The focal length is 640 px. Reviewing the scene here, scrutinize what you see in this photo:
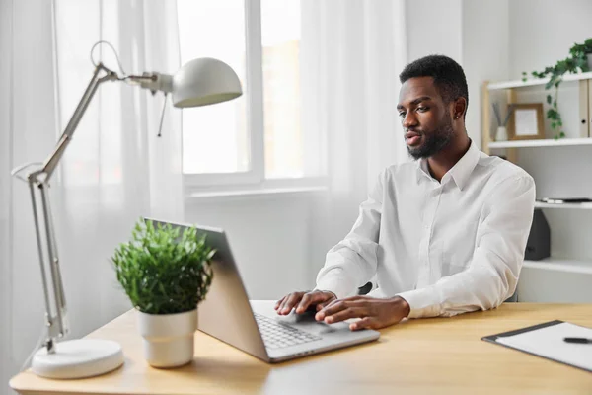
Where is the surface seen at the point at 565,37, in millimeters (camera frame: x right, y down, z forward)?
(1439, -855, 3402)

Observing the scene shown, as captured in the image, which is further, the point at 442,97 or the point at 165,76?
the point at 442,97

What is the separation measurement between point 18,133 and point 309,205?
1.39 metres

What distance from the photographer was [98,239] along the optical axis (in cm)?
221

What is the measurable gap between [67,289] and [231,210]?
80cm

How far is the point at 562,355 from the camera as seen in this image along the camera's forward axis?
3.59 ft

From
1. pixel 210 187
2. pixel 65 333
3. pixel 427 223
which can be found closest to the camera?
pixel 65 333

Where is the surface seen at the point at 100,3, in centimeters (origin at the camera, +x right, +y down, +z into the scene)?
(-67, -67, 220)

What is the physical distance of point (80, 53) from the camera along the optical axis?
7.07 feet

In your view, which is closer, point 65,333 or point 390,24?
point 65,333

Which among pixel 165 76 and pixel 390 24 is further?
pixel 390 24

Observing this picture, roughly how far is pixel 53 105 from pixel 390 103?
1693 mm

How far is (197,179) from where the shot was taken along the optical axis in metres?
2.77

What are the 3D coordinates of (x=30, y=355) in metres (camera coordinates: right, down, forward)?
(-0.85, 0.50, 2.04)

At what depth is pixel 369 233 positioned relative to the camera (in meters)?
2.06

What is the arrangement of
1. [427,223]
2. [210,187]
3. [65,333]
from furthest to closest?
[210,187]
[427,223]
[65,333]

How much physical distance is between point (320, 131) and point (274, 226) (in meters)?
0.52

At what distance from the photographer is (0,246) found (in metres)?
2.01

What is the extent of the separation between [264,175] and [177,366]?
77.0 inches

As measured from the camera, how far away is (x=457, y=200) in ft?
6.27

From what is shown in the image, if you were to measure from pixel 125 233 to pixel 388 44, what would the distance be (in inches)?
66.1

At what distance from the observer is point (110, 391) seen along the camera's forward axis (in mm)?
979

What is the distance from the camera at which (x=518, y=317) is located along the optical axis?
139 cm
